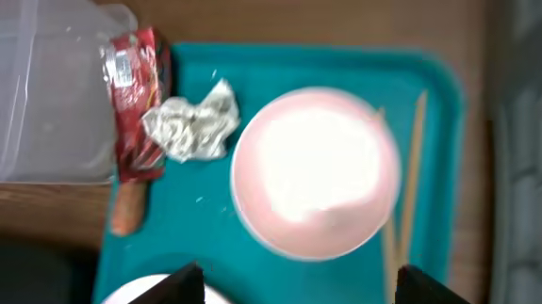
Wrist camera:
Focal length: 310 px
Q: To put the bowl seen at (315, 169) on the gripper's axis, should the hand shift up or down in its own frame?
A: Down
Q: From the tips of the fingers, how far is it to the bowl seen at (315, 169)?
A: 0.160 m
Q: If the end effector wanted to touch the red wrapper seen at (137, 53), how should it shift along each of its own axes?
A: 0.145 m left, 0.052 m up, 0.215 m forward
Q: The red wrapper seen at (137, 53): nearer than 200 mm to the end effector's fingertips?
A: No
